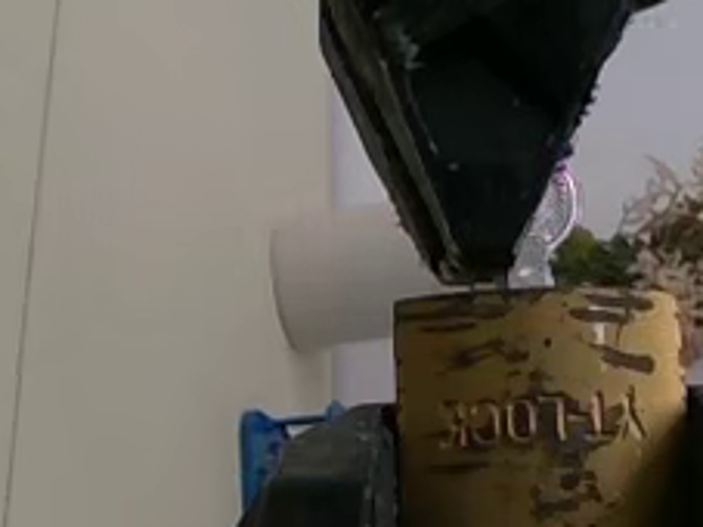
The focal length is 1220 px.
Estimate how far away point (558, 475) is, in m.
0.096
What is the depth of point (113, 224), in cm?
42.7
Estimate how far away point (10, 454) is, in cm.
34.0
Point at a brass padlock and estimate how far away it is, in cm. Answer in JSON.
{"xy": [540, 429], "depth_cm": 9.7}
